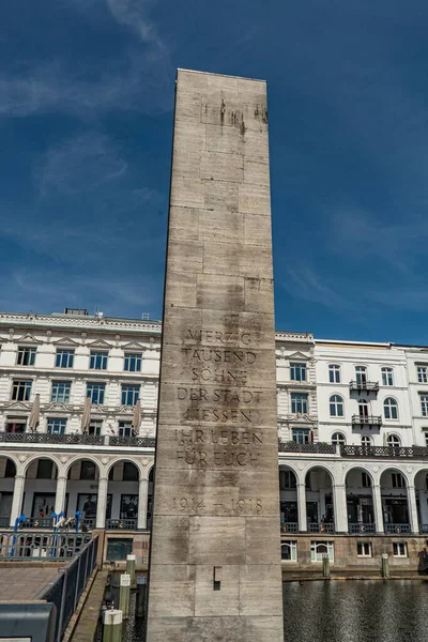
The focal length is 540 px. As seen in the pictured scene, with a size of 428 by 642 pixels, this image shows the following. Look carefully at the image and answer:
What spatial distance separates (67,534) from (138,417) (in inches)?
930

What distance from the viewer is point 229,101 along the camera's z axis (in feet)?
46.3

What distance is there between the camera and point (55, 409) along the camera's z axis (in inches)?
1993

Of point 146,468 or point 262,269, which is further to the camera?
point 146,468

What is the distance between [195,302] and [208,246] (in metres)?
1.47

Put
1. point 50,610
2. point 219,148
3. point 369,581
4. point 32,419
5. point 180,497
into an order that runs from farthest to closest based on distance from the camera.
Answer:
point 32,419 → point 369,581 → point 219,148 → point 180,497 → point 50,610

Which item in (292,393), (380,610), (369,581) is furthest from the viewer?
(292,393)

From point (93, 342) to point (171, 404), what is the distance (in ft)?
142

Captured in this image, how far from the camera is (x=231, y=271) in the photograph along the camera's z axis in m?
12.9

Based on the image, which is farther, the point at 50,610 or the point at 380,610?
the point at 380,610

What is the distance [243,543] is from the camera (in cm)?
1123

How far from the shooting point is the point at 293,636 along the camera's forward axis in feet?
71.2

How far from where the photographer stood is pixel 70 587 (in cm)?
1440

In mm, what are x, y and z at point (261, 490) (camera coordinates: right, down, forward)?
(1033, 3680, 11617)

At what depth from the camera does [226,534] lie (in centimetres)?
1121

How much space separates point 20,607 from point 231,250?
949cm

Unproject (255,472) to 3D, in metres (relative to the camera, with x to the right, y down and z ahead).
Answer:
(0.90, 3.31, 11.70)

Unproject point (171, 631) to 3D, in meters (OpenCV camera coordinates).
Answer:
(-0.83, 6.09, 10.48)

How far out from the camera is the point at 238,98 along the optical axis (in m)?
14.2

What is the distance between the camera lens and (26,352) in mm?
52531

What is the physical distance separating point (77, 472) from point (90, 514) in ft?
12.9

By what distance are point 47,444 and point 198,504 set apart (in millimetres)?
37068

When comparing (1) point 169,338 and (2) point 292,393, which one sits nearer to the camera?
(1) point 169,338
